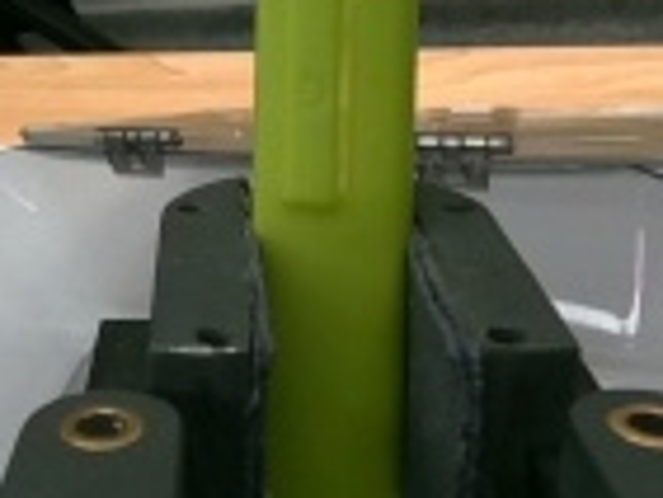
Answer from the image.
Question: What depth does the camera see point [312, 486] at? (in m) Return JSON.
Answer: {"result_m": 0.096}

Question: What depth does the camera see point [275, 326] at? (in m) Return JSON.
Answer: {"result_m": 0.094}

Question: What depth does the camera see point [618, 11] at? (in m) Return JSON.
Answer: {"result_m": 1.423}

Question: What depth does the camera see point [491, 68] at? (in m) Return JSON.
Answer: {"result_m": 0.471}

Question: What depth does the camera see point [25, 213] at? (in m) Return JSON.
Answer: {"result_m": 0.349}

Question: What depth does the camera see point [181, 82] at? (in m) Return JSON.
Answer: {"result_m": 0.539}

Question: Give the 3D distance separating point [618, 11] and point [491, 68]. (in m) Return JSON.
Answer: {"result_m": 1.032}

